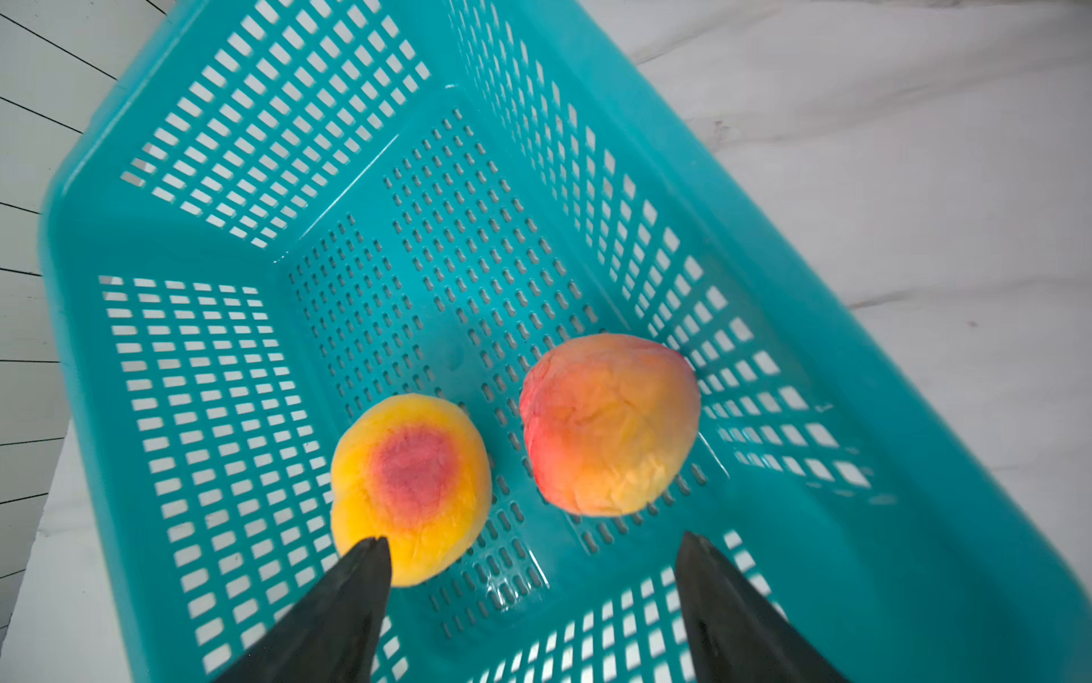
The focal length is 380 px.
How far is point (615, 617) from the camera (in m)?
0.166
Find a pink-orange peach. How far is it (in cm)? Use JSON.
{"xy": [608, 423], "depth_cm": 12.9}
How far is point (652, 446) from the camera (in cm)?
13.2
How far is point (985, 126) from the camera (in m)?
0.160
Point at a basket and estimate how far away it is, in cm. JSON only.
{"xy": [177, 367], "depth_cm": 21.1}
